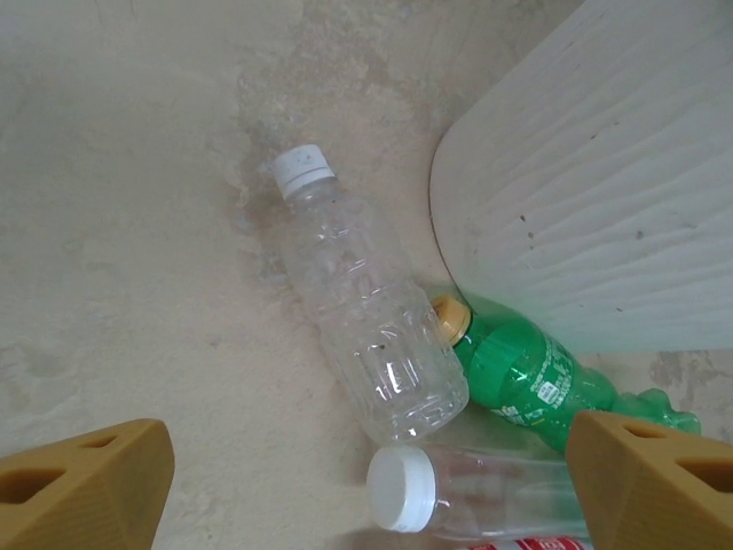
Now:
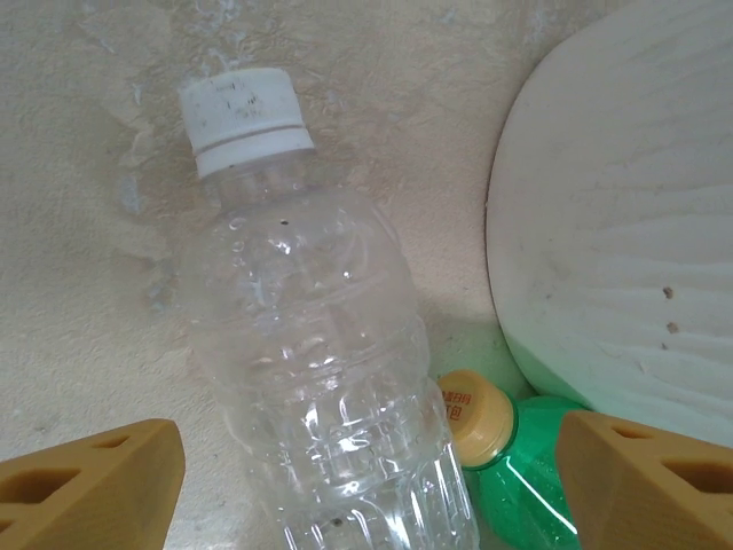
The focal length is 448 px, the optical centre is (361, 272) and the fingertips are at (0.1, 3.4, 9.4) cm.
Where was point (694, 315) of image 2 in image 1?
[537, 223]
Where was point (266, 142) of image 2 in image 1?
[316, 174]
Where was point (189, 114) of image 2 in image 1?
[280, 168]
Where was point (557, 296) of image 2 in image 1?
[479, 248]
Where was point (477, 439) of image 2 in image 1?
[449, 327]
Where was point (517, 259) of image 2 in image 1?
[454, 238]
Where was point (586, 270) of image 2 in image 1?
[488, 226]
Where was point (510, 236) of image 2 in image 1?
[447, 227]
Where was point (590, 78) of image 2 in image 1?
[466, 136]
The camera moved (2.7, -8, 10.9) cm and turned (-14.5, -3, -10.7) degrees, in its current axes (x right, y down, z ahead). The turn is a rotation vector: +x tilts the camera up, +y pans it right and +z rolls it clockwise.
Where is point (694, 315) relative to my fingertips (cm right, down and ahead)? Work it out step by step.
In image 1: (537, 223)
Lens distortion: small
With the camera's turn undone = (537, 223) rotated by (14.5, 3, 10.7) degrees = (593, 140)
Disparity in y = 140 − 315 = -175 px
Pixels from centre = 140 − 272 = -132 px
Depth = (focal length × move down − pixels from centre × move ahead) / disparity = (448 × (-8) − (-132) × 10.9) / (-175) = (-3584 − (-1438.8)) / (-175) = -2145.2 / (-175) = 12.3 cm
Right of the camera = (x − centre x) × depth / focal length = (694 − 361) × 12.3 / 448 = 9.1 cm
Down from the camera = (y − centre y) × depth / focal length = (315 − 272) × 12.3 / 448 = 1.2 cm
From the fingertips = (right, down, depth) − fingertips = (9.1, 1.2, 12.3) − (0.1, 3.4, 9.4) = (9.0, -2.2, 2.9) cm
Between the fingers? no
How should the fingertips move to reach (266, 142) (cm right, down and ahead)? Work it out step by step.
In image 1: (316, 174)
Lens distortion: small
With the camera's turn undone = (316, 174) rotated by (14.5, 3, 10.7) degrees = (368, 41)
Disparity in x = 368 − 266 = 102 px
Pixels from centre = 368 − 361 = 7 px
Depth = (focal length × move right − pixels from centre × move ahead) / disparity = (448 × 2.7 − 7 × 10.9) / 102 = (1209.6 − 76.3) / 102 = 1133.3 / 102 = 11.1 cm
Right of the camera = (x − centre x) × depth / focal length = (266 − 361) × 11.1 / 448 = -2.4 cm
Down from the camera = (y − centre y) × depth / focal length = (142 − 272) × 11.1 / 448 = -3.2 cm
From the fingertips = (right, down, depth) − fingertips = (-2.4, -3.2, 11.1) − (0.1, 3.4, 9.4) = (-2.5, -6.6, 1.7) cm
Between the fingers? no
